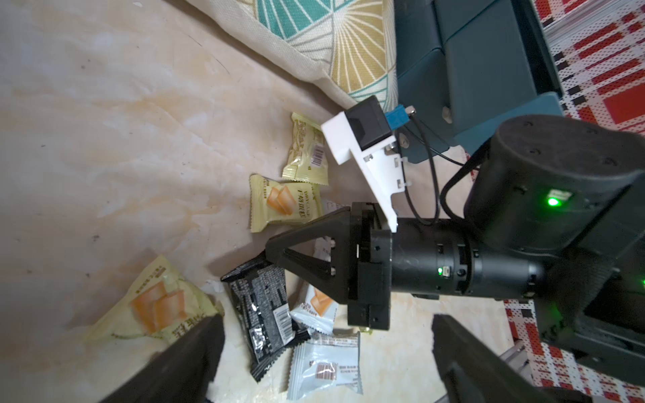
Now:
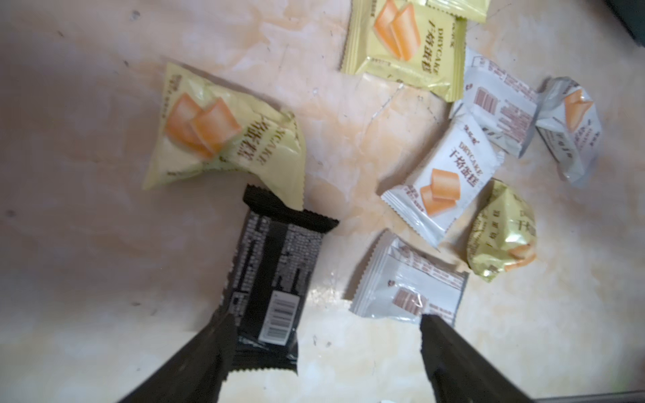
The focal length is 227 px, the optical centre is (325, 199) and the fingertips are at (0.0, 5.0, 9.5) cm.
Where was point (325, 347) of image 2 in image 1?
out of view
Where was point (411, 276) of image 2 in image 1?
[322, 352]
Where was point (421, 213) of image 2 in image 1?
[315, 316]
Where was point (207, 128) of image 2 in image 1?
[163, 312]
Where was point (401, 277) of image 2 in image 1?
[317, 355]
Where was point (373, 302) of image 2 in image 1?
[302, 383]
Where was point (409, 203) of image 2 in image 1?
[306, 313]
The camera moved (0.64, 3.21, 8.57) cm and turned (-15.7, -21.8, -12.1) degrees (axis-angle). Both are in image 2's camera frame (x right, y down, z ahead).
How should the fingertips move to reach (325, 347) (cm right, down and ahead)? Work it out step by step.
Same point in image 1: out of view, so can't triangulate
Depth ≈ 14.7 cm
Right of the camera ≈ 0.0 cm
Down from the camera ≈ 9.0 cm
From the fingertips = (right, down, depth) − fingertips = (0.0, 9.0, 14.7) − (0.0, 5.0, 9.5) = (0.0, 4.0, 5.2) cm
Between the fingers? no
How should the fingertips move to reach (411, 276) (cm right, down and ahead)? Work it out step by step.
Same point in image 1: (322, 352)
Lens distortion: small, but non-square pixels can throw off triangulation
Depth ≈ 14.3 cm
Right of the camera ≈ 5.4 cm
Down from the camera ≈ 4.6 cm
From the fingertips = (right, down, depth) − fingertips = (5.4, 4.6, 14.3) − (0.0, 5.0, 9.5) = (5.4, -0.4, 4.8) cm
Between the fingers? no
